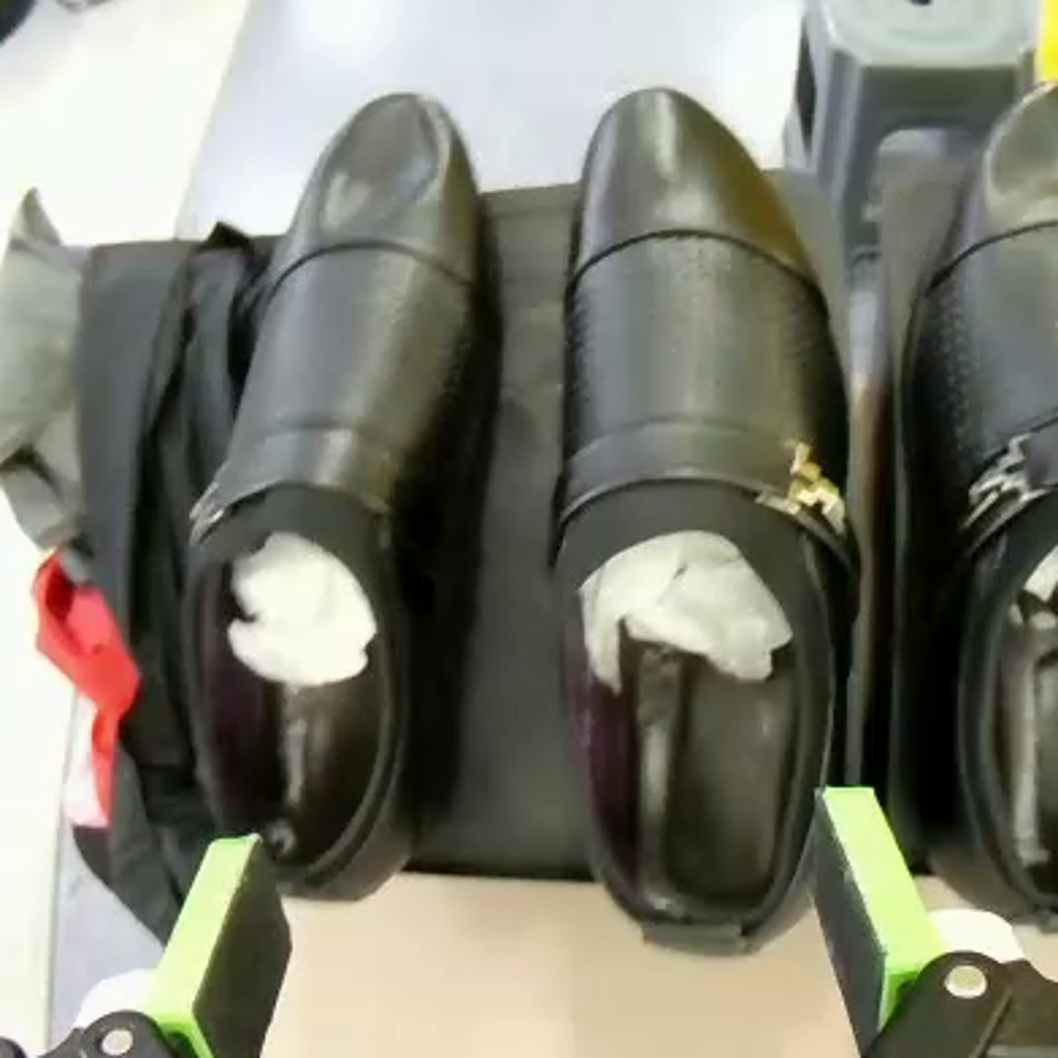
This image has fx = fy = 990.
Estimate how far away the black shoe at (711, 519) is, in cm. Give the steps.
Physical size ≈ 7.3 cm
Edges: (558, 519), (845, 519)
Size in the image = 845 − 558 = 287 px
Depth = focal length × physical size / size in the image = 990 × 7.3 / 287 = 25.2 cm
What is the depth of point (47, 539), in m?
0.855
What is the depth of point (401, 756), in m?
0.273
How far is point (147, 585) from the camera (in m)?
0.779
